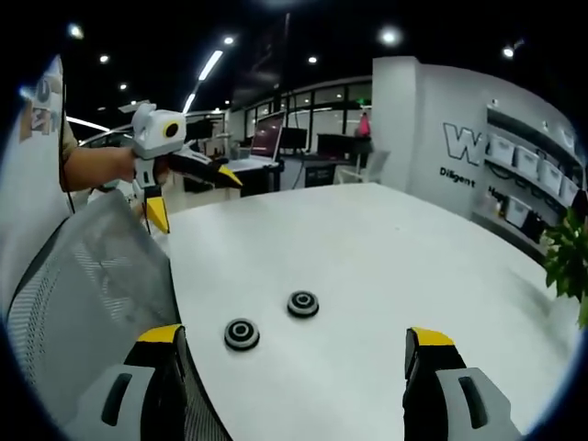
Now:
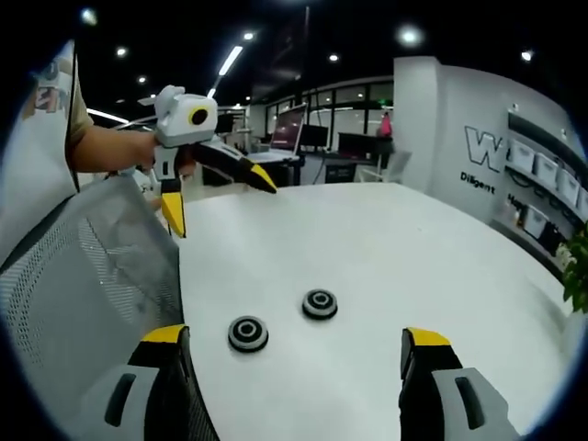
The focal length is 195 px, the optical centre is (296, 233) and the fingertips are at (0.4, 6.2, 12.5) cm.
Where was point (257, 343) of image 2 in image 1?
[250, 342]
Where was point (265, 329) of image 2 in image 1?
[256, 329]
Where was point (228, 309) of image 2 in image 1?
[220, 311]
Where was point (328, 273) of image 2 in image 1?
[309, 275]
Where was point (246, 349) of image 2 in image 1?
[241, 348]
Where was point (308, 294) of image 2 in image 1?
[291, 295]
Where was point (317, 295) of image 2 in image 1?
[300, 296]
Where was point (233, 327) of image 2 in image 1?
[228, 329]
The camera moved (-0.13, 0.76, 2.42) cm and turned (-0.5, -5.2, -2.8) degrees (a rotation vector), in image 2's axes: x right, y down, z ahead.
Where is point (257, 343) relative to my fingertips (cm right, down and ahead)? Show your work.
Match in image 1: (250, 342)
Lens distortion: too large to triangulate
Depth ≈ 17.1 cm
Right of the camera ≈ -3.9 cm
Down from the camera ≈ 11.1 cm
From the fingertips = (right, down, depth) - fingertips = (-3.9, 11.1, 17.1) - (0.4, 6.2, 12.5) = (-4.3, 4.9, 4.6) cm
If I closed now, would that point be between the fingertips? no
